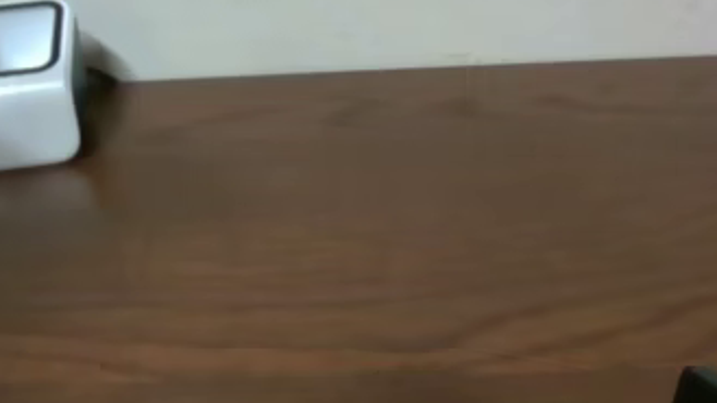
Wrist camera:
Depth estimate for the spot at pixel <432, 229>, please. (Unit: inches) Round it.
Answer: Around 16 in.
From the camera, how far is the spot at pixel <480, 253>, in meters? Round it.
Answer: It's 0.39 m away.
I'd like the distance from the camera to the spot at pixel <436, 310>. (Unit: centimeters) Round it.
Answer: Depth: 35 cm.
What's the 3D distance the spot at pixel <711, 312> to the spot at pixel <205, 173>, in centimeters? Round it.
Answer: 30 cm or so.
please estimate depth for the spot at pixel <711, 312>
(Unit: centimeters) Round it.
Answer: Looks like 35 cm.
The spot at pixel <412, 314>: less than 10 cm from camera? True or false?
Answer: False
